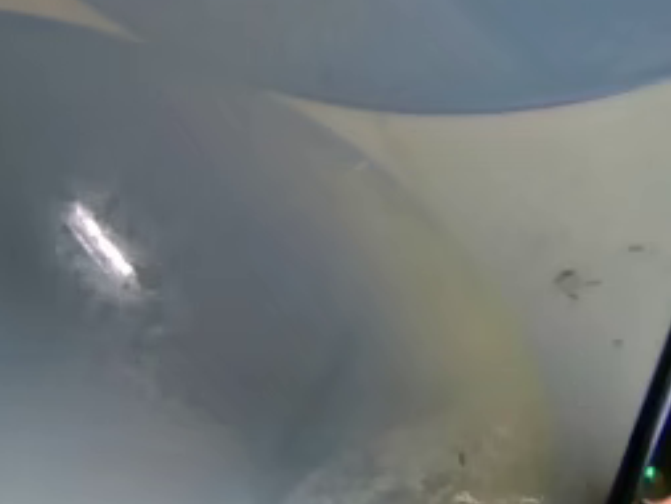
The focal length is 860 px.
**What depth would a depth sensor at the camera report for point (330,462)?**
approximately 8 cm

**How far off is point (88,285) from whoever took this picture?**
approximately 7 cm

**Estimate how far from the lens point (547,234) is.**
approximately 7 cm

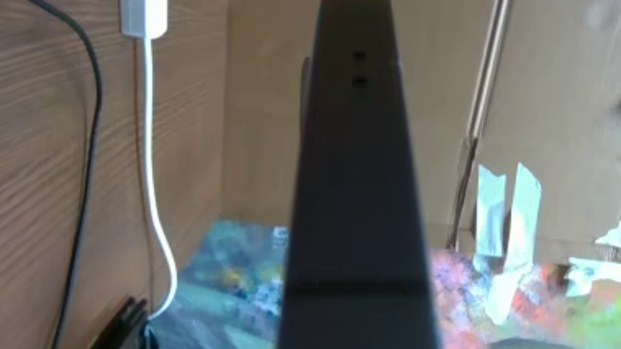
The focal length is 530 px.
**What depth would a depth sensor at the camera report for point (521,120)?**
approximately 89 cm

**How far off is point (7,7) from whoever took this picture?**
approximately 36 cm

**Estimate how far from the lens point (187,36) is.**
approximately 71 cm

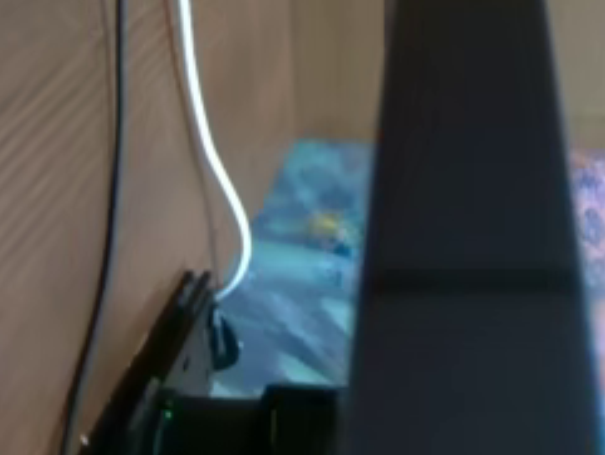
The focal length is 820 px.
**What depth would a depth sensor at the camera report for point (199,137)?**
approximately 63 cm

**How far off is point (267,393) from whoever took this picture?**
approximately 49 cm

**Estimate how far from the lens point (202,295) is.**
approximately 63 cm

